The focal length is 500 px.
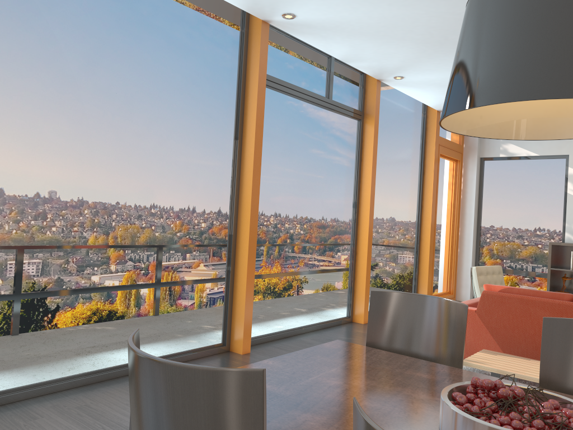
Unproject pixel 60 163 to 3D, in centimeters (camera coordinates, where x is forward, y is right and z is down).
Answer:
(343, -157, -32)

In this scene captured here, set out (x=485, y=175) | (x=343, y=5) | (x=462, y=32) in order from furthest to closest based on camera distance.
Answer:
(x=485, y=175) > (x=343, y=5) > (x=462, y=32)

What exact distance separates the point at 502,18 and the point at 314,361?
4.69 feet

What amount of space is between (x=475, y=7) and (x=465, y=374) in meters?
1.39

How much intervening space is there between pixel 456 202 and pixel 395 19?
5.00 meters

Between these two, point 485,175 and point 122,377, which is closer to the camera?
point 122,377

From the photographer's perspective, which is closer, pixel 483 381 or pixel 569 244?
pixel 483 381

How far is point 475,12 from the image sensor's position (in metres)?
1.34

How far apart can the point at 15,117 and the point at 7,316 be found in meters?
1.28

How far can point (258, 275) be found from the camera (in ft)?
16.6

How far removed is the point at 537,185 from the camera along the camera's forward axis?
8315 millimetres

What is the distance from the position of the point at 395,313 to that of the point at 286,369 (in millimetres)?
736

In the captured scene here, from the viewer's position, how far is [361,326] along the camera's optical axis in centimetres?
618

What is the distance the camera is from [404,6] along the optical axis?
4212 millimetres

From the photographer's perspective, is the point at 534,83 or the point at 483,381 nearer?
the point at 534,83

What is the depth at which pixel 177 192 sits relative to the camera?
422 cm

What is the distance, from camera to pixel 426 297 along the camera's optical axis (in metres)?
2.38

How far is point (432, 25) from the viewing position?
458cm

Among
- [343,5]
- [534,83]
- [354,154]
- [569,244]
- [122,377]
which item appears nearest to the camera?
[534,83]

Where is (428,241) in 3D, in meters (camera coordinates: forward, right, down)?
(7.89, 2.26, 0.49)

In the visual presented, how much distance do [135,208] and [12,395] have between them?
1516 millimetres

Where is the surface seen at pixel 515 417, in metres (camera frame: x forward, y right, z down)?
(1.30, 0.60, 0.54)

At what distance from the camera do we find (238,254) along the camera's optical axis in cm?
472
